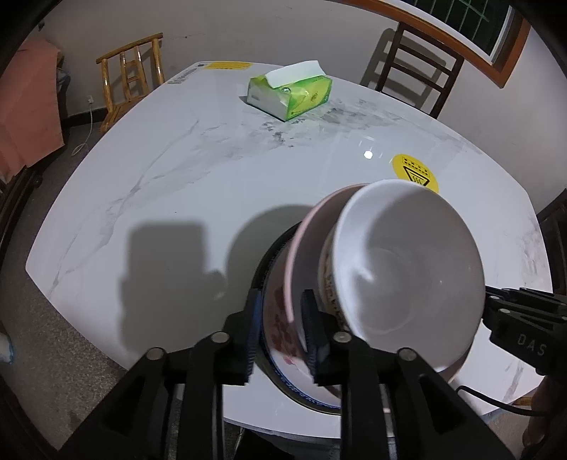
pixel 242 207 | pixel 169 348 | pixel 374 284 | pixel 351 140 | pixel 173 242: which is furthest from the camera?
pixel 351 140

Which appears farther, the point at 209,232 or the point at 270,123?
the point at 270,123

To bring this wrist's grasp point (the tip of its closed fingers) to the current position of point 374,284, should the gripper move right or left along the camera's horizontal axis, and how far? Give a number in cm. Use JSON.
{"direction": "right", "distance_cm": 6.7}

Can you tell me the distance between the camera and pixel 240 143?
29.3cm

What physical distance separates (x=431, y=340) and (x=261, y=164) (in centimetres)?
27.0

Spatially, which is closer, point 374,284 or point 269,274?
point 374,284

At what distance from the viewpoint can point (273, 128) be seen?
12.37 inches

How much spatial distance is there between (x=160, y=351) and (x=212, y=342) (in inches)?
0.85

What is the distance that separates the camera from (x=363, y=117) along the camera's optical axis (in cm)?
36.6

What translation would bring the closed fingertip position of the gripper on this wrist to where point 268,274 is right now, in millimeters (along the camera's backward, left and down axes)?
(-43, 11, -8)

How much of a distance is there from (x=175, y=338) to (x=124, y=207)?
0.182m

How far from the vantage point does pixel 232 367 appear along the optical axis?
68 millimetres

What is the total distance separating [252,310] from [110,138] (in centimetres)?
45.2

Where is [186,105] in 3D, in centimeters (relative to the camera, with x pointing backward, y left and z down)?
(-34.1, 18.9, -26.7)

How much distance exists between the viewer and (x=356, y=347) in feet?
0.231

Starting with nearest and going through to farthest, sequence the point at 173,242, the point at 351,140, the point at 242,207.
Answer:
the point at 173,242
the point at 242,207
the point at 351,140

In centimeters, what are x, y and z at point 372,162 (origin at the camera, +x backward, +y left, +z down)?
(-30.2, -14.0, -12.1)

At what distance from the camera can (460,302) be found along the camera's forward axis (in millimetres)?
108

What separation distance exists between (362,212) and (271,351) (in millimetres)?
117

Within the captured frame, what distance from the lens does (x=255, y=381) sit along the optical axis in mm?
166

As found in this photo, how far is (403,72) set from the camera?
0.644m

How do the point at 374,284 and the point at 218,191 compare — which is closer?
the point at 374,284

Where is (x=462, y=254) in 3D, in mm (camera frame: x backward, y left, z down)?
(-115, -127, 10)

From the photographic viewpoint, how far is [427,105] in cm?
81.4

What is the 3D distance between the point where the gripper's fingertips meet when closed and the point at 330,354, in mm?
61

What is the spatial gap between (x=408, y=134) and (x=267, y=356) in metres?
0.469

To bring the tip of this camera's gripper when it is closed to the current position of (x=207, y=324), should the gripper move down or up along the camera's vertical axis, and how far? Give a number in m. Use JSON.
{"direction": "down", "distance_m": 0.044}
